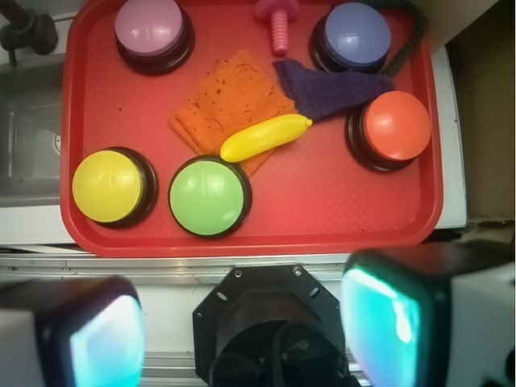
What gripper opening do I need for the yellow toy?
1.0 in
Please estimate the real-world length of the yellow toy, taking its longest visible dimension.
3.5 in
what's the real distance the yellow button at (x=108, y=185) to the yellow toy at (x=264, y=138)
6.1 in
